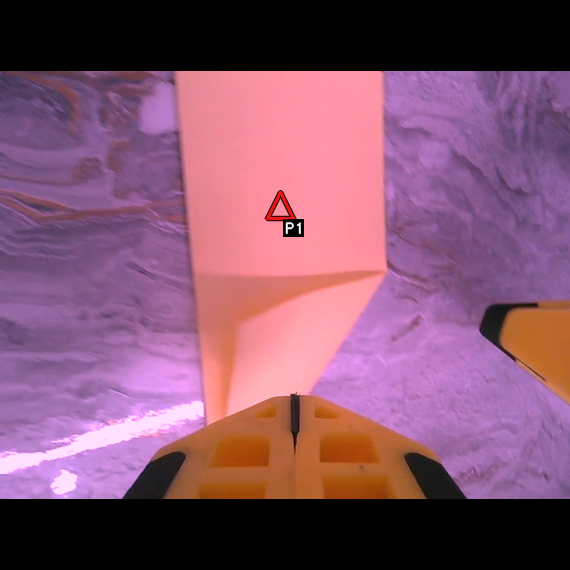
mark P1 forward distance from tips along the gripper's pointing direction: 75 mm.
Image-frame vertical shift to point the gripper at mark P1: Up.
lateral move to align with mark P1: Left 6 mm.
